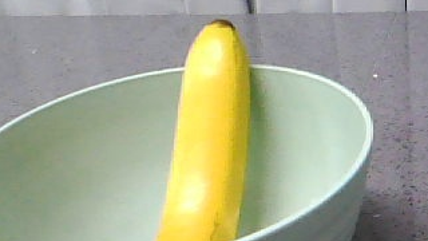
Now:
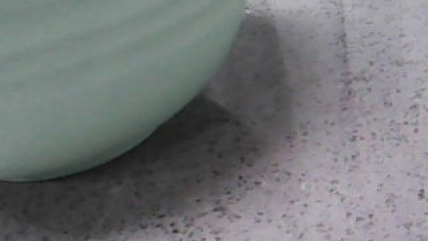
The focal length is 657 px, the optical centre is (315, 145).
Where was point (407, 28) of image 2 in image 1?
out of view
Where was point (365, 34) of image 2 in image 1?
out of view
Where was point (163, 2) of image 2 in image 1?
out of view
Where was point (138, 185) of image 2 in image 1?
out of view
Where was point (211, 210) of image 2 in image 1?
out of view
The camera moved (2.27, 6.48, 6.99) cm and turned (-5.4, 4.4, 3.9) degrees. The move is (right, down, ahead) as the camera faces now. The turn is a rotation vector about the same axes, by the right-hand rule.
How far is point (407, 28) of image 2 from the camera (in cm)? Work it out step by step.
Match in image 1: out of view, so can't triangulate
Depth ≈ 33.6 cm
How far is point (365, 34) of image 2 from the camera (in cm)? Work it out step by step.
Match in image 1: out of view, so can't triangulate
Depth ≈ 33.6 cm
